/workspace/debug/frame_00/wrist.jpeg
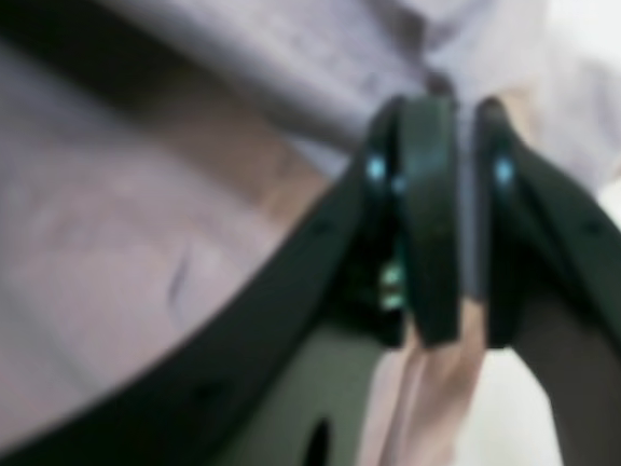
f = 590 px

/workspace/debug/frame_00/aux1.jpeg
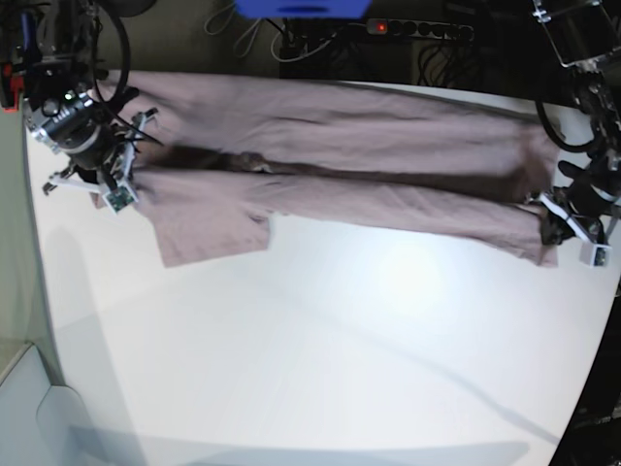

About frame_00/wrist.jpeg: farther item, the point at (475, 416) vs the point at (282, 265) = point at (475, 416)
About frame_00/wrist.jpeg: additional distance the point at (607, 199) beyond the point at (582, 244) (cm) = 11.9
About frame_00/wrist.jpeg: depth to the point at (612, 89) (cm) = 18.2
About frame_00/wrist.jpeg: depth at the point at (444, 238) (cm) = 9.0
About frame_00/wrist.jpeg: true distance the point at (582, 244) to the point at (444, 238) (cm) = 2.3
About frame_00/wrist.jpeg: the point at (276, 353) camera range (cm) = 6.6
